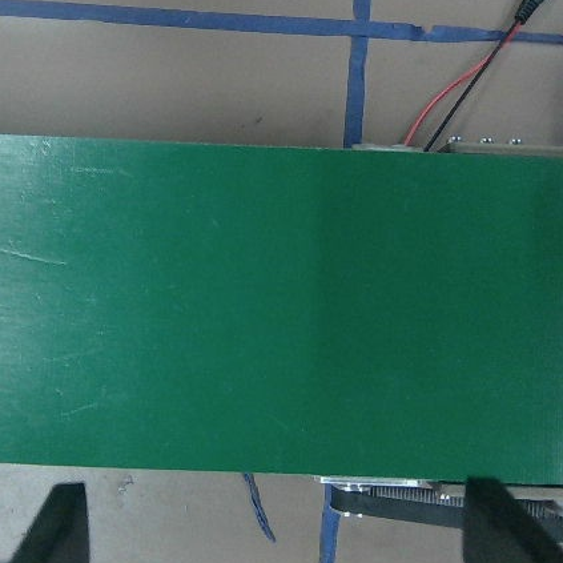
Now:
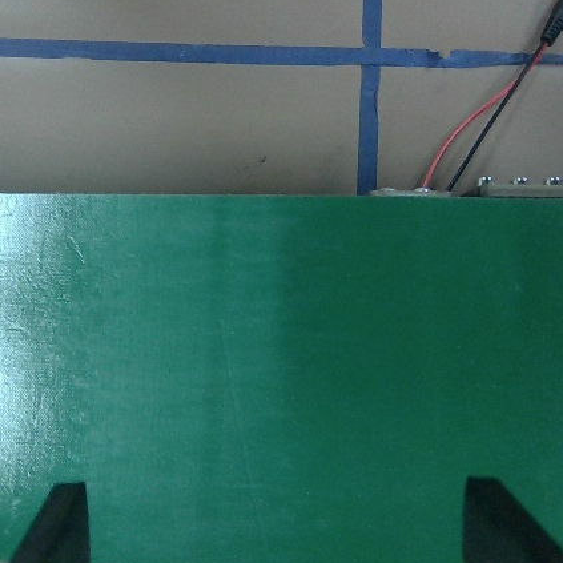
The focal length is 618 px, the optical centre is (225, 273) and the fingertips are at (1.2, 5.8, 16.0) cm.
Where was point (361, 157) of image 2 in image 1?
[348, 120]
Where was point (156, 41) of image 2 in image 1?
[164, 8]
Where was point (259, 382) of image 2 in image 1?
[259, 310]
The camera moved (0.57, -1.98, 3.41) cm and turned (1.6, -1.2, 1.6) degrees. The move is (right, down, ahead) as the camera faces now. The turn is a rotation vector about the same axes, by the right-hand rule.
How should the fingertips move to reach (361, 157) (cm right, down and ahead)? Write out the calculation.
Same point in image 1: (348, 120)
Lens distortion: small
Corrected for the turn = (348, 120) rotated by (-1.6, 1.2, -1.6) degrees = (357, 134)
Disparity in y = 134 - 157 = -23 px
Pixels from centre = 134 - 273 = -139 px
Depth = (focal length * move down - pixels from centre * move ahead) / disparity = (618 * (-1.98) - (-139) * 3.41) / (-23) = (-1223.64 - (-473.99)) / (-23) = -749.65 / (-23) = 32.6 cm
Right of the camera = (x - centre x) * depth / focal length = (361 - 225) * 32.6 / 618 = 7.2 cm
Down from the camera = (y - centre y) * depth / focal length = (157 - 273) * 32.6 / 618 = -6.1 cm
From the fingertips = (right, down, depth) - fingertips = (7.2, -6.1, 32.6) - (1.2, 5.8, 16.0) = (6.0, -11.9, 16.6) cm
Between the fingers? no
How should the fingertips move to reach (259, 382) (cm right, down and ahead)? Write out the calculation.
Same point in image 1: (259, 310)
Lens distortion: small
Corrected for the turn = (259, 310) rotated by (-1.6, 1.2, -1.6) degrees = (273, 326)
Disparity in y = 326 - 382 = -56 px
Pixels from centre = 326 - 273 = 53 px
Depth = (focal length * move down - pixels from centre * move ahead) / disparity = (618 * (-1.98) - 53 * 3.41) / (-56) = (-1223.64 - 180.73) / (-56) = -1404.37 / (-56) = 25.1 cm
Right of the camera = (x - centre x) * depth / focal length = (259 - 225) * 25.1 / 618 = 1.4 cm
Down from the camera = (y - centre y) * depth / focal length = (382 - 273) * 25.1 / 618 = 4.4 cm
From the fingertips = (right, down, depth) - fingertips = (1.4, 4.4, 25.1) - (1.2, 5.8, 16.0) = (0.2, -1.4, 9.1) cm
Between the fingers? no
